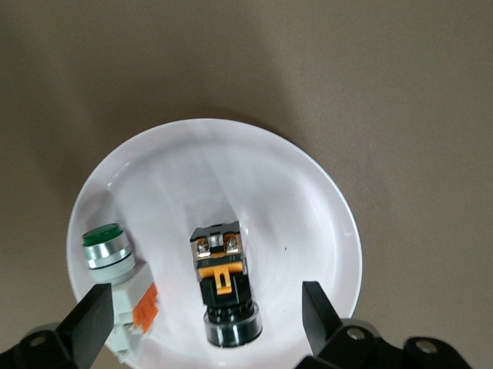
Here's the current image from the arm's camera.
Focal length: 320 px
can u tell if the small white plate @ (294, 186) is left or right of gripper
Right
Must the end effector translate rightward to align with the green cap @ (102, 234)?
No
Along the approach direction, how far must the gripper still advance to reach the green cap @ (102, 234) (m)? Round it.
0.04m
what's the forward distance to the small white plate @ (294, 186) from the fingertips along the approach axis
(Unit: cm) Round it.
4cm
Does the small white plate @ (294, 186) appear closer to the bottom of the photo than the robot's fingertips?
No
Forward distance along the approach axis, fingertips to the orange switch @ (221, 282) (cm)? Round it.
2cm
